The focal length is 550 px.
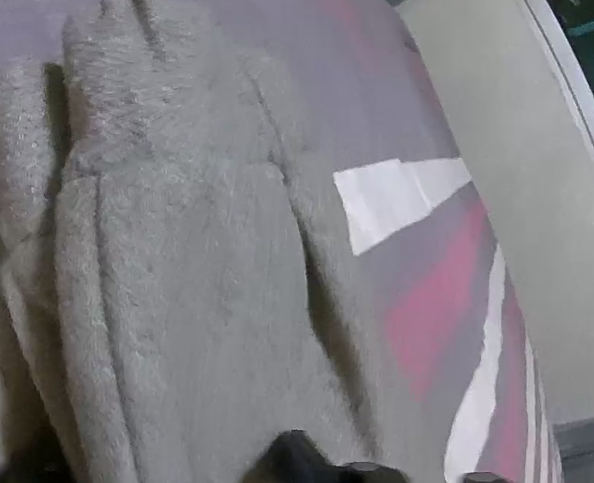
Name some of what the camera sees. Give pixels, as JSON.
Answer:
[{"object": "pants", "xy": [164, 272]}]

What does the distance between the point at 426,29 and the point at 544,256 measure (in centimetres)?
89.9

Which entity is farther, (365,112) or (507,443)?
(507,443)

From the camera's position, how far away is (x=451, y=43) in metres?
1.816

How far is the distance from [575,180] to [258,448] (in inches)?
77.64

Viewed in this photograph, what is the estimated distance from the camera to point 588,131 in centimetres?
176.4

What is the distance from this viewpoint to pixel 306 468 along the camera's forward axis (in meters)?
0.106

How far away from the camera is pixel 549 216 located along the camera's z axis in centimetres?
183.4

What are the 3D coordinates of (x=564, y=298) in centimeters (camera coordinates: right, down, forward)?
(100.2, 18.0, 186.1)

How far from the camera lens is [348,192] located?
320 millimetres

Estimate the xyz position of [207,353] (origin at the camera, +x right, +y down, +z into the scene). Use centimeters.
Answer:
(-1.9, 2.4, 11.3)

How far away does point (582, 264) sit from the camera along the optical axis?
1.827m

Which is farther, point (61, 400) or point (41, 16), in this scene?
point (41, 16)

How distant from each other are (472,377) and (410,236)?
0.159 meters

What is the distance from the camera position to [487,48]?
1786 mm

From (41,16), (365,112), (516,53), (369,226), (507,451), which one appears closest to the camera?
(41,16)

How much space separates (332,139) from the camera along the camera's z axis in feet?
1.081

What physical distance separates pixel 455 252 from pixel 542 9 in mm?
1579
